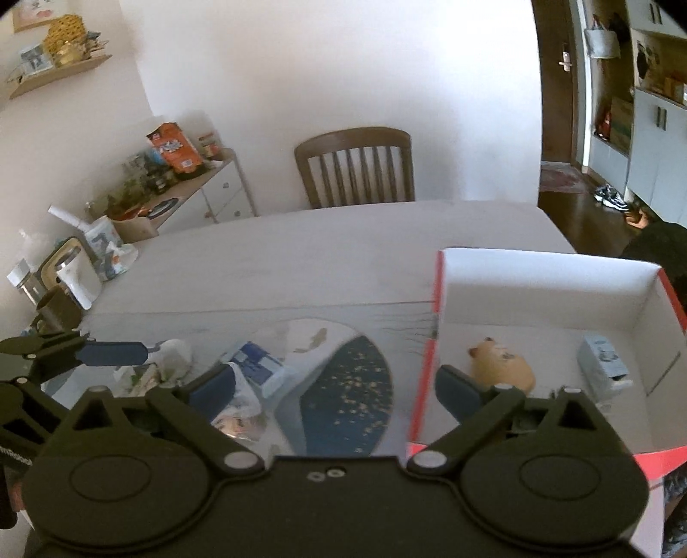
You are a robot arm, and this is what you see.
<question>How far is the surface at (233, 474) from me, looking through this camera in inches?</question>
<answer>Approx. 2.0 inches</answer>
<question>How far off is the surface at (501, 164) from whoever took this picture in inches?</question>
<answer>Approx. 43.5 inches</answer>
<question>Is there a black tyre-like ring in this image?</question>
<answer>No</answer>
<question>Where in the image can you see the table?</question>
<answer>(326, 258)</answer>
